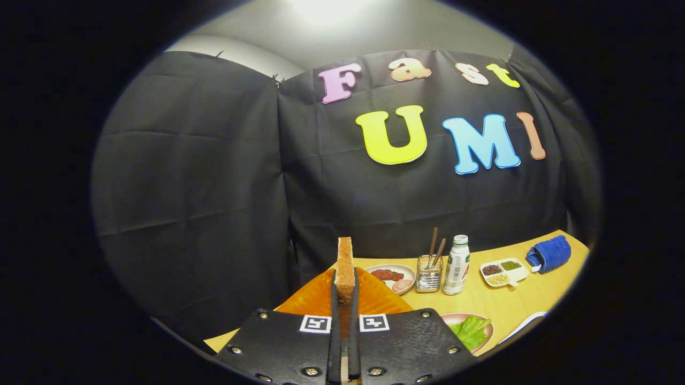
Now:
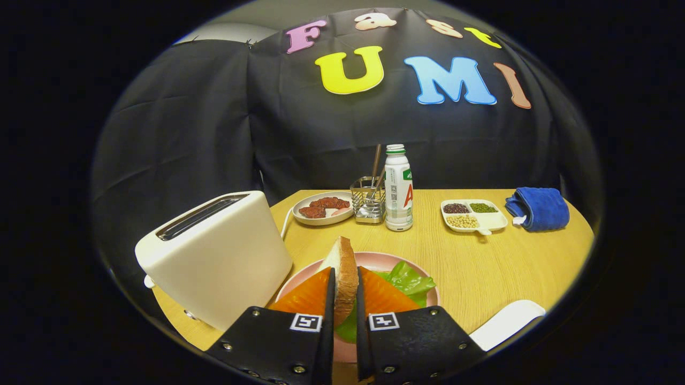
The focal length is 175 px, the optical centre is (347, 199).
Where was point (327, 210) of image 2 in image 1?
[386, 283]
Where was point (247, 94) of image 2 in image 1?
[280, 147]
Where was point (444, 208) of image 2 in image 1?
[483, 271]
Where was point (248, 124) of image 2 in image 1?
[282, 183]
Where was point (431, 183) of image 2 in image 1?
hidden
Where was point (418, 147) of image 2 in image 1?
[456, 217]
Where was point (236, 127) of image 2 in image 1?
[271, 186]
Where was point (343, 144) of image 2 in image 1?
[389, 215]
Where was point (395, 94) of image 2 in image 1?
[436, 164]
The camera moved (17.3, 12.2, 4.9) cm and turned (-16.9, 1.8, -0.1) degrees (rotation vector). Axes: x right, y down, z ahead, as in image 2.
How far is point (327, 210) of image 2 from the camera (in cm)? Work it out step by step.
In image 1: (386, 283)
Lens distortion: too large to triangulate
Estimated depth ≈ 52.8 cm
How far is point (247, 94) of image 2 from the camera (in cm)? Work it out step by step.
In image 1: (280, 147)
Lens distortion: too large to triangulate
Estimated depth ≈ 70.7 cm
